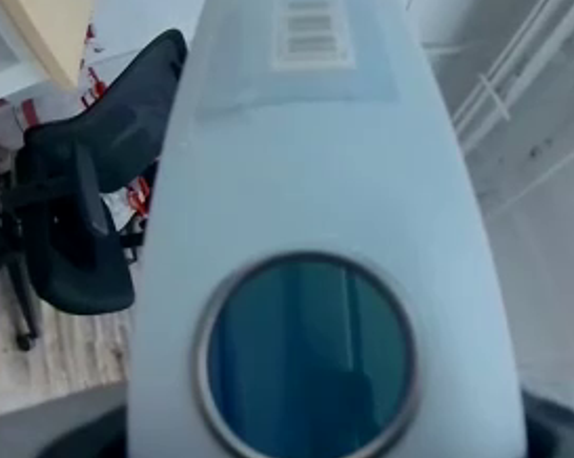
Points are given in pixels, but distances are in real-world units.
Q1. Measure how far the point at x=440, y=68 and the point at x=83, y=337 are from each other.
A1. 336.7 centimeters.

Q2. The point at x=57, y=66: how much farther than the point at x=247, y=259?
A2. 41.5 centimeters.

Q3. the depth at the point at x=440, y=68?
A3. 241.4 centimeters.

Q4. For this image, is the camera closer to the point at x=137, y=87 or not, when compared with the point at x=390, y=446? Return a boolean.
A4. False

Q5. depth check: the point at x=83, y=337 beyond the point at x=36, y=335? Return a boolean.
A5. True

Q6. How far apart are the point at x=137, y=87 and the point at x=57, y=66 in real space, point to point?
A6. 65.6 centimeters.

